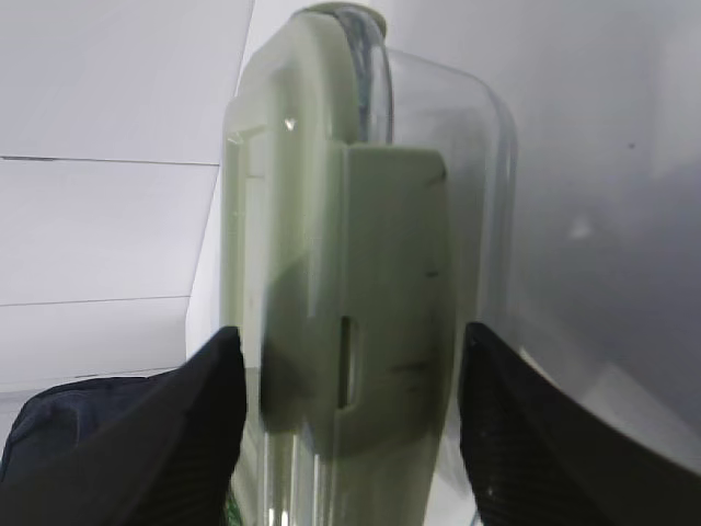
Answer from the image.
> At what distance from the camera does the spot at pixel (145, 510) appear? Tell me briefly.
Looking through the camera, the spot at pixel (145, 510) is about 2.5in away.
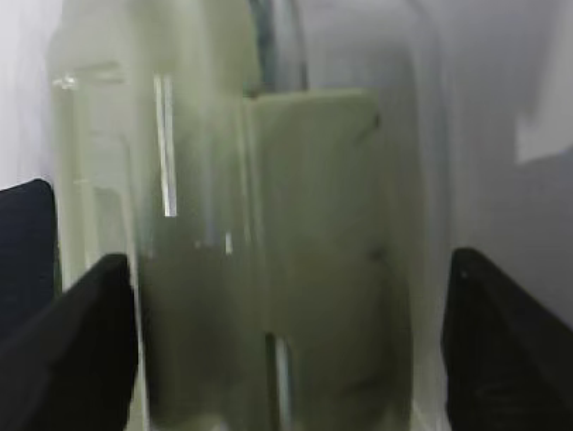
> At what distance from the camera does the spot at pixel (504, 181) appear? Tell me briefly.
Looking through the camera, the spot at pixel (504, 181) is about 5.0in away.
